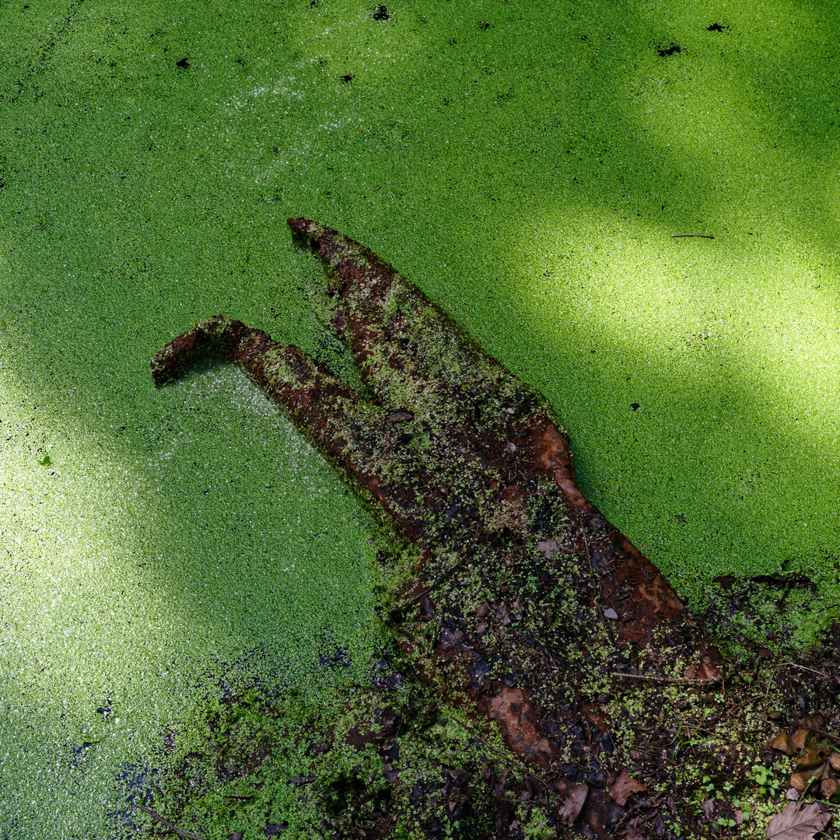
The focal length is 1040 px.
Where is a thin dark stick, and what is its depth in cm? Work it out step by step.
Location: (670, 679)
Endpoints: (610, 674), (722, 681)
Size in pixels = sqrt((722 - 610)^2 + (681 - 674)^2) = 112 px
Physical size ≈ 12.0 cm
Depth = focal length * physical size / size in pixels = 1040 * 12.0 / 112 = 111.4 cm
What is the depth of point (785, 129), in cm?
160.7
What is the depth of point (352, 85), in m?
1.635
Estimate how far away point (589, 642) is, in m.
1.144
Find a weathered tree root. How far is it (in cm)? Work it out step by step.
Location: (474, 516)
Endpoints: (290, 222), (617, 773)
Size in pixels = sqrt((617 - 290)^2 + (773 - 222)^2) = 641 px
Physical size ≈ 75.3 cm
Depth = focal length * physical size / size in pixels = 1040 * 75.3 / 641 = 122.2 cm
